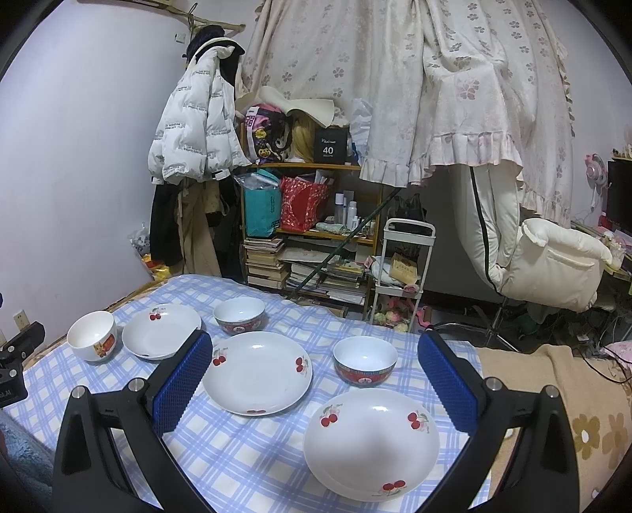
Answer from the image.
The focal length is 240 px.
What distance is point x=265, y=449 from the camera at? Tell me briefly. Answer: The depth is 25.7cm.
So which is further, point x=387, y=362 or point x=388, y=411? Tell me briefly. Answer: The more distant is point x=387, y=362.
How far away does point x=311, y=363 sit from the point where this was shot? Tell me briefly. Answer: Point x=311, y=363 sits about 41.5cm away.
